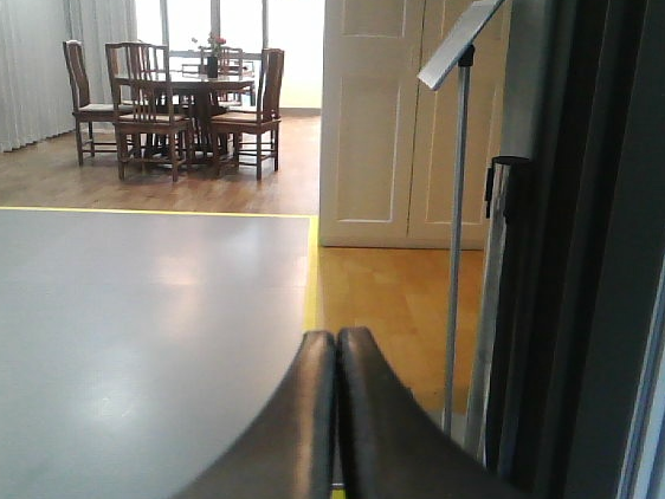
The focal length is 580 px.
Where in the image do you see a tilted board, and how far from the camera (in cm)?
(460, 44), 114.4 cm

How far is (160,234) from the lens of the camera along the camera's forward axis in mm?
3121

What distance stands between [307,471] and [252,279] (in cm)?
252.6

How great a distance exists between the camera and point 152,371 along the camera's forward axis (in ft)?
6.328

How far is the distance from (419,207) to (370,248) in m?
0.313

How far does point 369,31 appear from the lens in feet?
8.406

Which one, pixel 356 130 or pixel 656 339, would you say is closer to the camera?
pixel 656 339

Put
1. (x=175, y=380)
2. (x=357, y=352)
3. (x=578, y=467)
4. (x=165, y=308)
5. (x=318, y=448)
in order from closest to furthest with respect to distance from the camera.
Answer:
1. (x=318, y=448)
2. (x=357, y=352)
3. (x=578, y=467)
4. (x=175, y=380)
5. (x=165, y=308)

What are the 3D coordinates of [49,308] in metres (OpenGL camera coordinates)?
(-1.107, -0.228, -2.341)

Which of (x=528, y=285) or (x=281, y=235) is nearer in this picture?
(x=528, y=285)

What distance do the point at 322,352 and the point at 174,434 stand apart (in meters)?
1.678

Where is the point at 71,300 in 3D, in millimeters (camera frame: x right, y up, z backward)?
(-1046, -206, -2399)

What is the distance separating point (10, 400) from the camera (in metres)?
1.787

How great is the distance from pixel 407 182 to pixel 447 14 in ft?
2.534

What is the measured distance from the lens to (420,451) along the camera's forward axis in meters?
0.076

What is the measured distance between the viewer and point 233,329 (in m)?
2.179

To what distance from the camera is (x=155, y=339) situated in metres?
2.106

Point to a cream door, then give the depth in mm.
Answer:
(383,95), 2660 mm

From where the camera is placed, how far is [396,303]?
2368 mm
